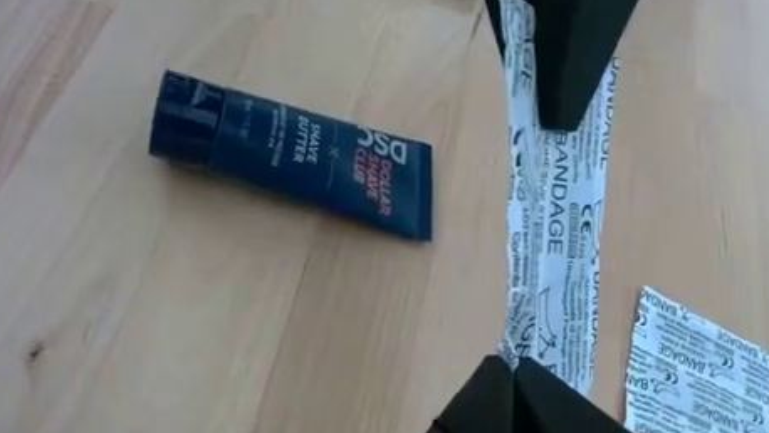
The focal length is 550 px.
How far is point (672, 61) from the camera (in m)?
0.335
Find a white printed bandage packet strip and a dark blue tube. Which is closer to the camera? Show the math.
White printed bandage packet strip: pixel (553, 208), depth ≈ 12.3 cm
Dark blue tube: pixel (289, 150), depth ≈ 18.7 cm
Compare the depths: 12.3 < 18.7
Answer: white printed bandage packet strip
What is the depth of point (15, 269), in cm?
16.2
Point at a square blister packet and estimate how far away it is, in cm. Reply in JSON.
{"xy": [700, 393], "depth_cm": 25.4}
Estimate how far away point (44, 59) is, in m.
0.186
